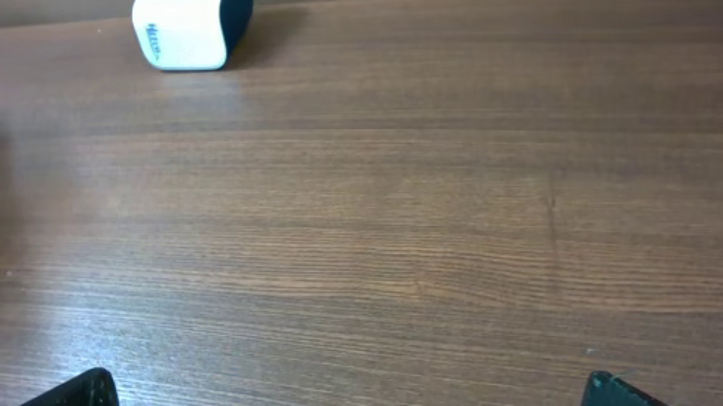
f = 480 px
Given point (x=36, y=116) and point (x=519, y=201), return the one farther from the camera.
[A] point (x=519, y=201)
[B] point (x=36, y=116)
B
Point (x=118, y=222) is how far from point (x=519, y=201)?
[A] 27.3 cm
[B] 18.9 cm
A
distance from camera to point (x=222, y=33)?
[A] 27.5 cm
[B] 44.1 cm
B
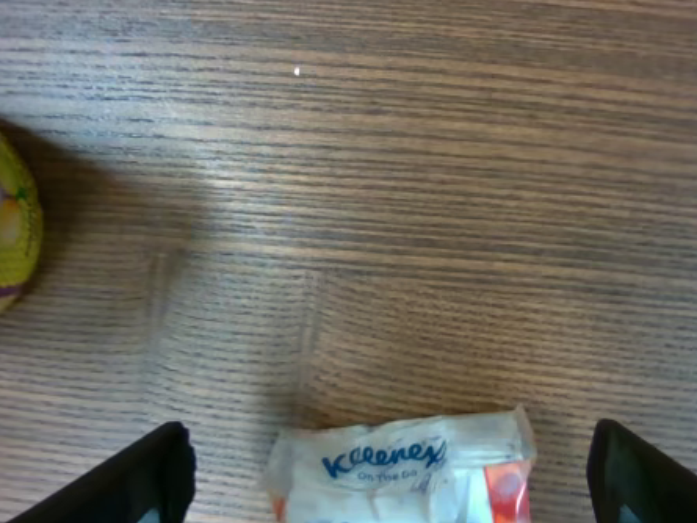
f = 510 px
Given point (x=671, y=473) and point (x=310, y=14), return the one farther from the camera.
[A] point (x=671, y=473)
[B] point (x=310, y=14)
B
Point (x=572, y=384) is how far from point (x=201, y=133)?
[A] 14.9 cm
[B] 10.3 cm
B
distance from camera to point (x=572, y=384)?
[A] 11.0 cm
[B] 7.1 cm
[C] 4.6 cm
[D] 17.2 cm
A
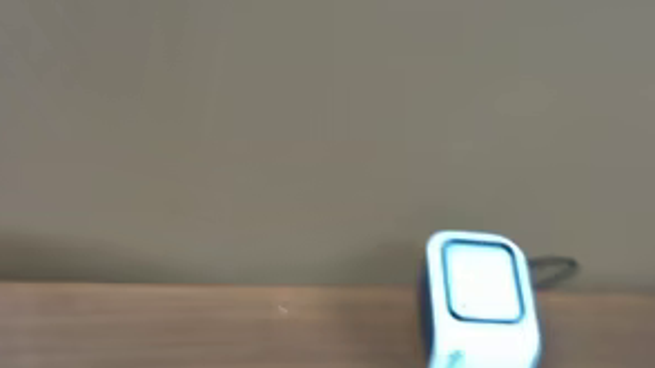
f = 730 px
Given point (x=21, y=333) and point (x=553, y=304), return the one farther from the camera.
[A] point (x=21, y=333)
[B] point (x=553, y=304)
B
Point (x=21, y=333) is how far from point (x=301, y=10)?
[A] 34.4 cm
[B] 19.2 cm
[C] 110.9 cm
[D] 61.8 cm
A
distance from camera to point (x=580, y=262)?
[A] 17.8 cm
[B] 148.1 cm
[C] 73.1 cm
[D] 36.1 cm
C
